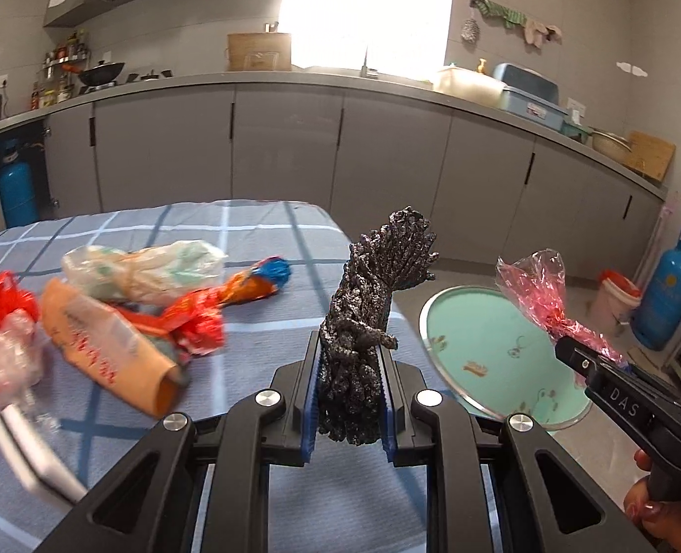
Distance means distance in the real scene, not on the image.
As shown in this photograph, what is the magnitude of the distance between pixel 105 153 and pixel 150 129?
329 millimetres

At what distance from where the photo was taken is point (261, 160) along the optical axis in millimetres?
1137

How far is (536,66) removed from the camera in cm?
124.1

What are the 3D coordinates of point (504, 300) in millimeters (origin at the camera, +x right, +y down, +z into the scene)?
(216, 33, 362)

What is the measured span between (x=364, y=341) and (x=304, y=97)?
3.742 ft

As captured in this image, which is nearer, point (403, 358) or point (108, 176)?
point (403, 358)

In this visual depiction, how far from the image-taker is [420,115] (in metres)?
1.020

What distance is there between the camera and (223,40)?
126.0 centimetres

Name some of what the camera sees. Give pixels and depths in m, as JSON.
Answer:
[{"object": "red-and-blue foil wrapper", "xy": [236, 295], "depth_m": 0.280}, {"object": "blue checked tablecloth", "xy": [246, 223], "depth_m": 0.439}, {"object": "orange printed paper tube", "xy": [108, 352], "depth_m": 0.172}]

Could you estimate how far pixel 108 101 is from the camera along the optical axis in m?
0.945

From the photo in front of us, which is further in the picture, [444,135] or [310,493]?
[444,135]

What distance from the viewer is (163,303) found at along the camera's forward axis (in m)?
0.239

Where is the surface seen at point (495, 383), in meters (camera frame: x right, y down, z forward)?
(0.232, 0.163, 0.396)

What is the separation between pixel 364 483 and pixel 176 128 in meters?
1.371

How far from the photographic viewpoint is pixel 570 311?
1.211 metres

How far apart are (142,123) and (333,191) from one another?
3.084 ft

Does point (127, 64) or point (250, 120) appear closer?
point (250, 120)

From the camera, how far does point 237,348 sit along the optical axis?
0.239 m
